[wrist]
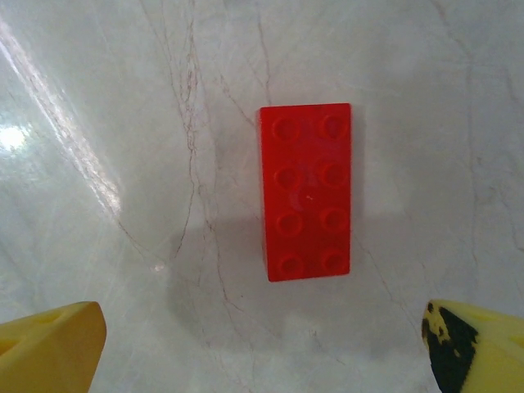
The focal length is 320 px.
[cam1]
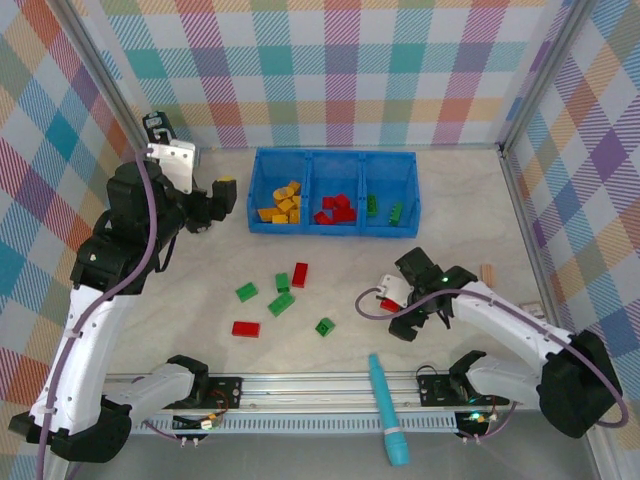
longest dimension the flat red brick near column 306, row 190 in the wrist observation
Somewhere around 6.2 centimetres.

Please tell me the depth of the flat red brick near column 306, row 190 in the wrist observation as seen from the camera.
I'd estimate 11.3 centimetres.

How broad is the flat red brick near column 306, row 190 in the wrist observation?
Looks like 3.1 centimetres.

